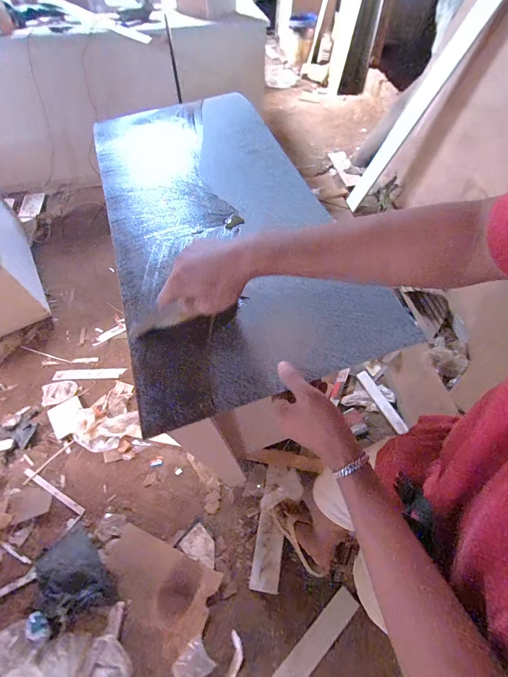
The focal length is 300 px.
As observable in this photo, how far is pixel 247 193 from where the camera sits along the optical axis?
637mm

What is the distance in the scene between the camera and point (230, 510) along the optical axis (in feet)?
4.07

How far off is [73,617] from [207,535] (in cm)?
49.3

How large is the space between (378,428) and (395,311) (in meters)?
1.15

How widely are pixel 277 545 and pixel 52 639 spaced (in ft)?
2.66

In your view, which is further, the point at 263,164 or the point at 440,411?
the point at 440,411

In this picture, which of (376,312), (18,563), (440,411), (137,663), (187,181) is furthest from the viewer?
(440,411)

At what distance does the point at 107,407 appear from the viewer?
1.45 m

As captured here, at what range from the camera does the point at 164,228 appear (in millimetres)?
589

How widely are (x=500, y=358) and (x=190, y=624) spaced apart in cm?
172.9

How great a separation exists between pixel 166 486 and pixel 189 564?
11.91 inches

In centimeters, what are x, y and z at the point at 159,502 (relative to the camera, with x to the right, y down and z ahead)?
(-40.3, 69.7, 126.0)

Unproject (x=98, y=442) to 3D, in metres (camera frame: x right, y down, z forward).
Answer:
(-0.715, 0.480, 1.361)

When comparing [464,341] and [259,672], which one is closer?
[259,672]

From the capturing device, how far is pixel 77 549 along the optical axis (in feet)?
3.73

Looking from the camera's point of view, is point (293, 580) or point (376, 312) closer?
point (376, 312)

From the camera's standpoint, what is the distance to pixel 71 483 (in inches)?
51.41

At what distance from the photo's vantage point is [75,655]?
0.98 meters

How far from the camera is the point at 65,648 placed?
3.234ft

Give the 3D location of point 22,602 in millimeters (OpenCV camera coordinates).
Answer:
(-839, 957, 1071)

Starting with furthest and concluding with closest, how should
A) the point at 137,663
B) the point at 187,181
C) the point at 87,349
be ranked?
1. the point at 87,349
2. the point at 137,663
3. the point at 187,181

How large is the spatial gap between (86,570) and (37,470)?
505mm

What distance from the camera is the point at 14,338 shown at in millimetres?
1754
